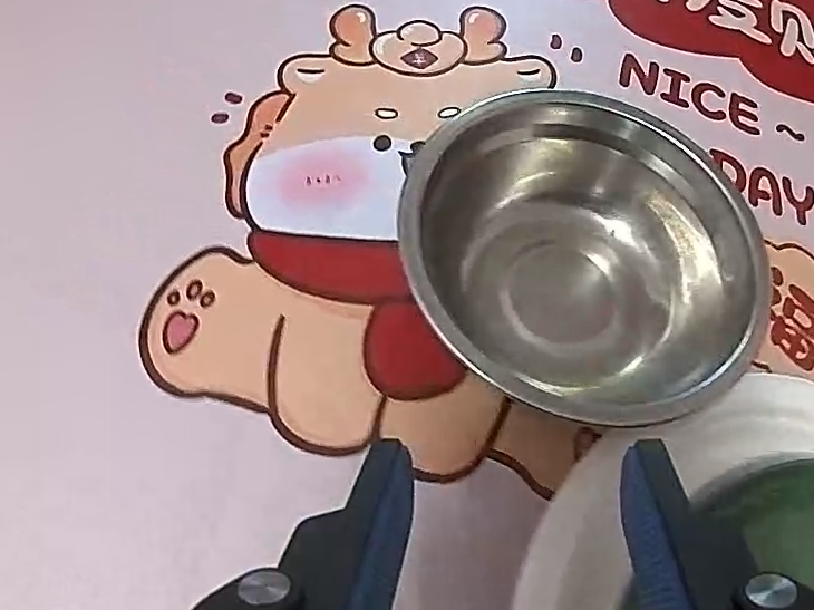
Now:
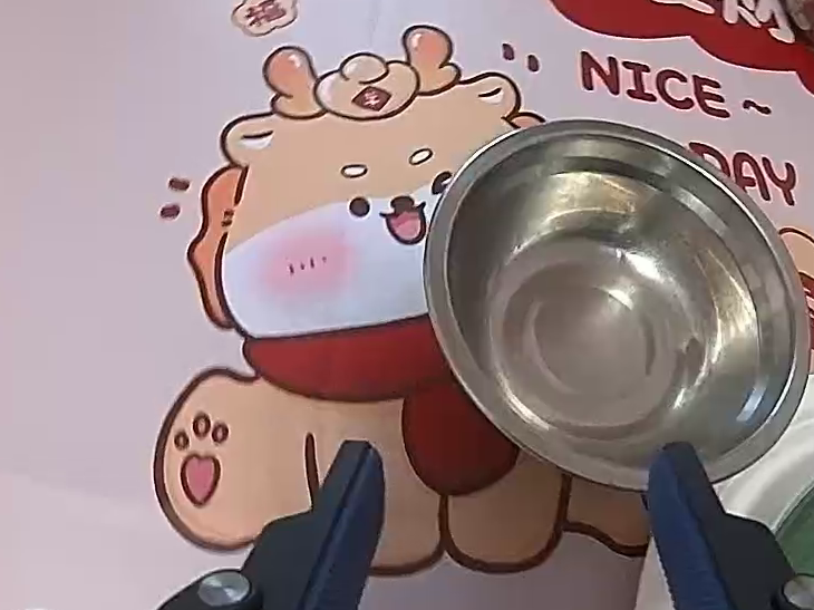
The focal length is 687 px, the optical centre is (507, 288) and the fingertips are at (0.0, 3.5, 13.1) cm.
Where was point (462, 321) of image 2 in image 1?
[428, 245]
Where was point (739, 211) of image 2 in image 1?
[725, 203]
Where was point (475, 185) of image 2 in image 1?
[467, 131]
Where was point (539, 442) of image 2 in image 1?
[488, 370]
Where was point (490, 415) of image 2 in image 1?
[442, 335]
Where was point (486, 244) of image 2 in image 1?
[473, 189]
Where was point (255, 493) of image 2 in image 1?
[222, 352]
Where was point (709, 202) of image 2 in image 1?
[697, 187]
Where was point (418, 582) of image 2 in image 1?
[343, 465]
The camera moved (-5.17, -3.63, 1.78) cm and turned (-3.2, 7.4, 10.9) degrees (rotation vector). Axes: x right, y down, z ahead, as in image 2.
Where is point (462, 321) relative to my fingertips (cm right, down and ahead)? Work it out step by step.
Match in image 1: (428, 245)
Lens distortion: small
Corrected for the turn = (428, 245) rotated by (3.2, -7.4, -10.9) degrees = (325, 230)
Disparity in x = 325 − 462 = -137 px
Pixels from centre = 325 − 507 = -182 px
Depth = (focal length × move right − pixels from centre × move ahead) ÷ disparity = (687 × (-5.17) − (-182) × 1.78) ÷ (-137) = (-3551.79 − (-323.96)) ÷ (-137) = -3227.83 ÷ (-137) = 23.6 cm
Right of the camera = (x − centre x) × depth ÷ focal length = (462 − 507) × 23.6 ÷ 687 = -1.5 cm
Down from the camera = (y − centre y) × depth ÷ focal length = (321 − 288) × 23.6 ÷ 687 = 1.1 cm
Offset = (right, down, depth) − fingertips = (-1.5, 1.1, 23.6) − (0.0, 3.5, 13.1) = (-1.5, -2.4, 10.5) cm
Would the fingertips close on that exact spot? no
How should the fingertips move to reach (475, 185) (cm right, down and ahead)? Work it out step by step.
Match in image 1: (467, 131)
Lens distortion: small
Corrected for the turn = (467, 131) rotated by (3.2, -7.4, -10.9) degrees = (342, 106)
Disparity in x = 342 − 475 = -133 px
Pixels from centre = 342 − 507 = -165 px
Depth = (focal length × move right − pixels from centre × move ahead) ÷ disparity = (687 × (-5.17) − (-165) × 1.78) ÷ (-133) = (-3551.79 − (-293.7)) ÷ (-133) = -3258.09 ÷ (-133) = 24.5 cm
Right of the camera = (x − centre x) × depth ÷ focal length = (475 − 507) × 24.5 ÷ 687 = -1.1 cm
Down from the camera = (y − centre y) × depth ÷ focal length = (185 − 288) × 24.5 ÷ 687 = -3.7 cm
Offset = (right, down, depth) − fingertips = (-1.1, -3.7, 24.5) − (0.0, 3.5, 13.1) = (-1.1, -7.2, 11.4) cm
Would the fingertips close on that exact spot? no
